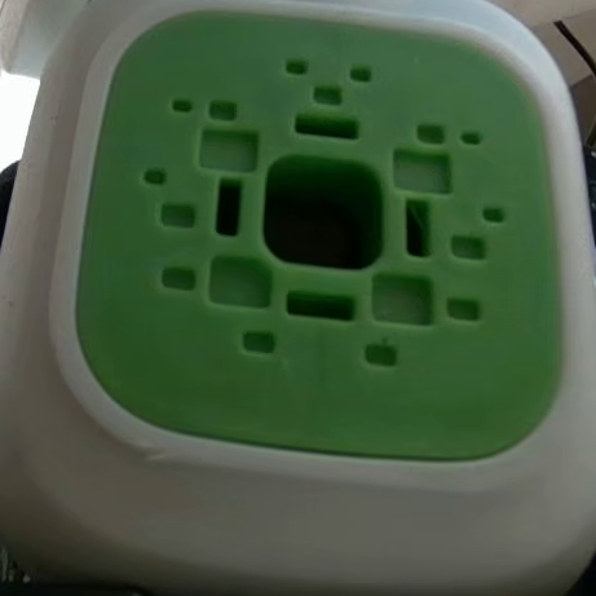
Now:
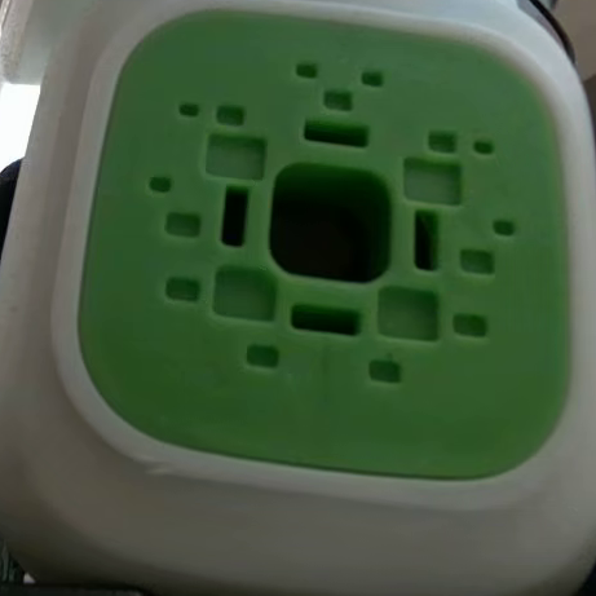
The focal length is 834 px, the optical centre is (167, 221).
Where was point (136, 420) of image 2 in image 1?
moved
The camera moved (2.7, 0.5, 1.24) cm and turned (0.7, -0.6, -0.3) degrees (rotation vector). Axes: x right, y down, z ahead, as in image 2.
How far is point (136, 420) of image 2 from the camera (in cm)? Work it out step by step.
In image 1: it moved, so can't triangulate
Depth by eye: about 6.5 cm
